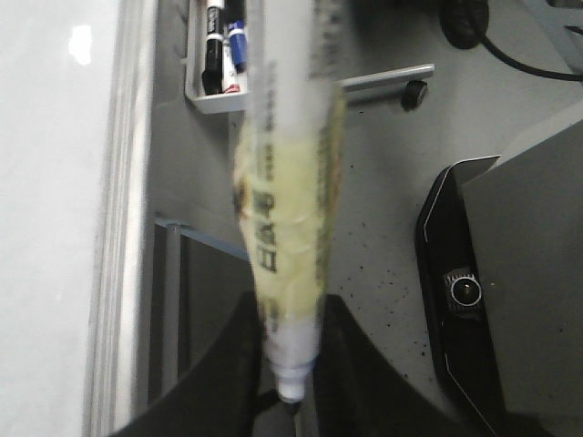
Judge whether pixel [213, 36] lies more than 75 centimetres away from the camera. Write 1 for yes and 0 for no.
0
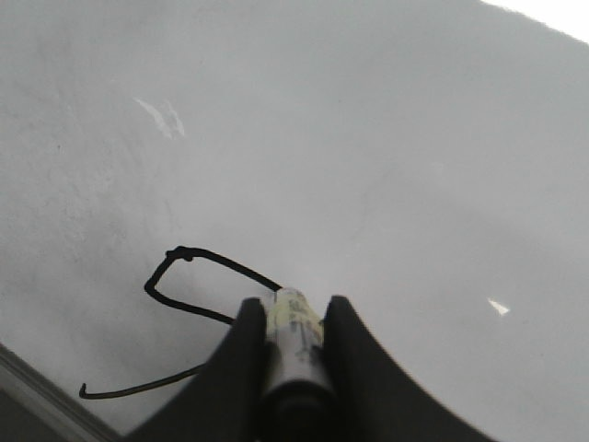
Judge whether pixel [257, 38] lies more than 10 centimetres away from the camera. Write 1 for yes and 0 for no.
1
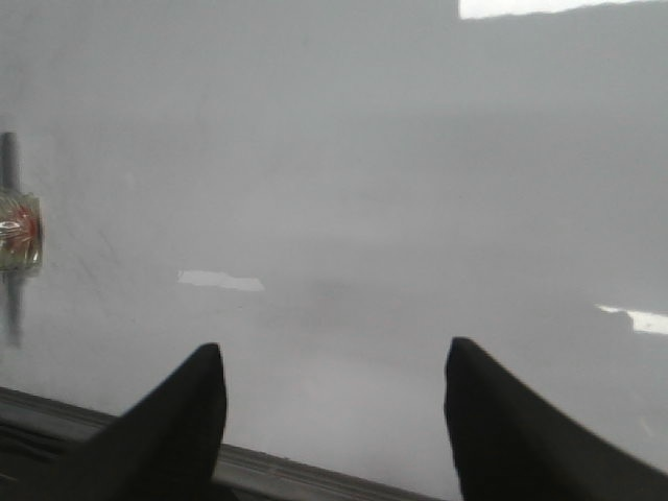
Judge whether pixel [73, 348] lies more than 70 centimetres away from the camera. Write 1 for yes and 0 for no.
0
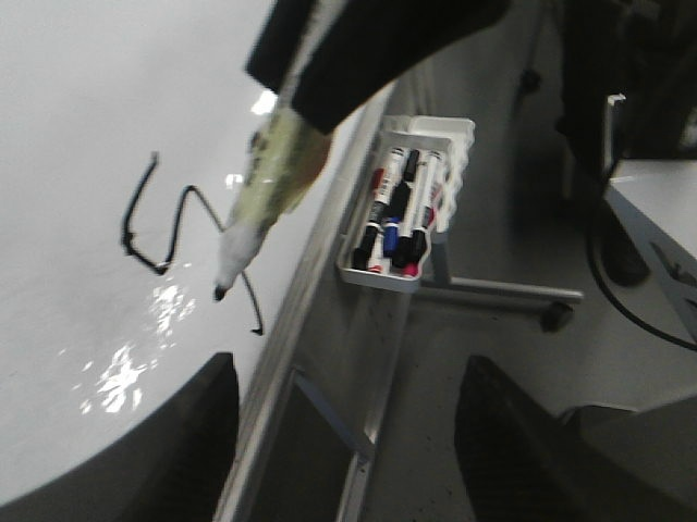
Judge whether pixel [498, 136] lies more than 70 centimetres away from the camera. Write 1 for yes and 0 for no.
1
